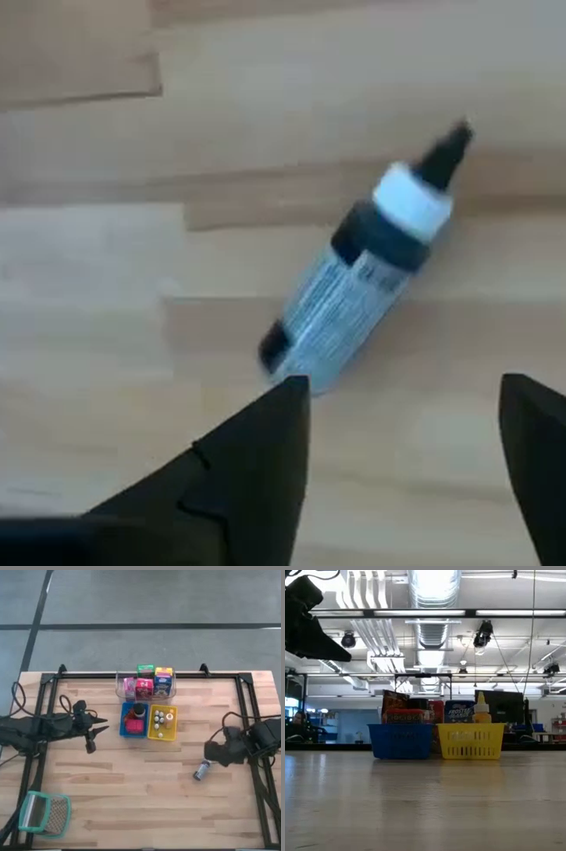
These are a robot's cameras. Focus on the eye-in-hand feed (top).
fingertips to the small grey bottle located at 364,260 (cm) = 9.8
